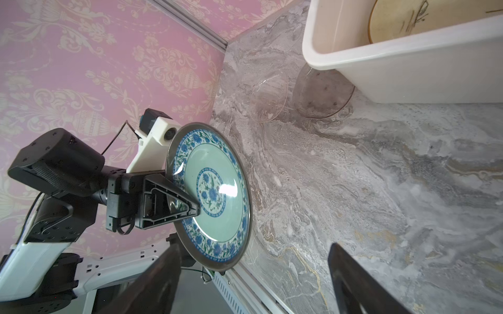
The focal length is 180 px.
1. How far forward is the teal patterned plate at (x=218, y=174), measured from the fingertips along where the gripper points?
about 10 cm
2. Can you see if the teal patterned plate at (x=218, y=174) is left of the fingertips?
yes
